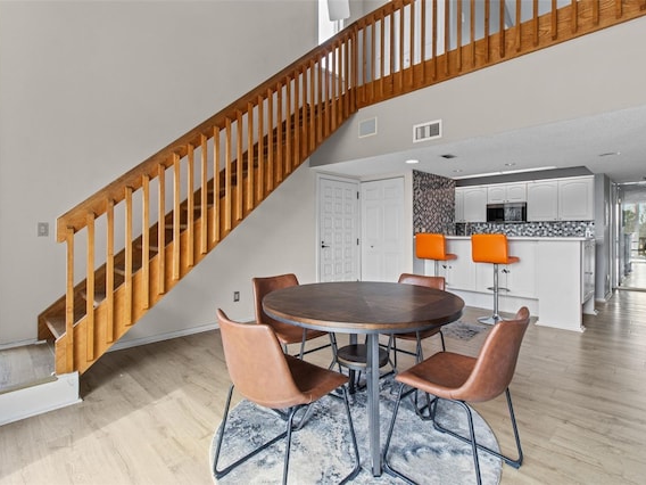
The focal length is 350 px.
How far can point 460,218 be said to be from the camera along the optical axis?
706cm

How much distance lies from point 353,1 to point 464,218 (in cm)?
448

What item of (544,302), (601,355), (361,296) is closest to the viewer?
(361,296)

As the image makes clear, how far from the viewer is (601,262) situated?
5660 millimetres

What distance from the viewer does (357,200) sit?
6.13m

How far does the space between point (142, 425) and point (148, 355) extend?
4.47ft

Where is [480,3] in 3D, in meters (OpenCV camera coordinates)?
(3.01, -4.55, 6.59)

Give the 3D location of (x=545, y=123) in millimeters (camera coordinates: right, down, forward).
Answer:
(1903, -1016, 2924)

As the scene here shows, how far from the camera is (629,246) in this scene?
28.0ft

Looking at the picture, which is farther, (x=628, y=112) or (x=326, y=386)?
(x=628, y=112)

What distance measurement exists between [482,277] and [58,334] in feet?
15.9

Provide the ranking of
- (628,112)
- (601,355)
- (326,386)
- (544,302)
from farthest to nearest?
1. (544,302)
2. (601,355)
3. (628,112)
4. (326,386)

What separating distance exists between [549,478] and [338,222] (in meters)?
4.47

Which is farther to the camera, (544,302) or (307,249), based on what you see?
(307,249)

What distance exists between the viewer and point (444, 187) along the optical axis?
657cm

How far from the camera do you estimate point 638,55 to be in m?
2.47

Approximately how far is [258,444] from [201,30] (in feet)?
14.4

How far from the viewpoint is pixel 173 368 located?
10.4 feet

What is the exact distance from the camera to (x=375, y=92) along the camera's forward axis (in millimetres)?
4213

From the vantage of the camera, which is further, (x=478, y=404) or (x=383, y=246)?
(x=383, y=246)

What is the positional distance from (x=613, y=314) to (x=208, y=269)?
18.1 ft

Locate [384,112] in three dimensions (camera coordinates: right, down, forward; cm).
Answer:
(74, -153, 411)

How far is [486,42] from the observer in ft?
10.6
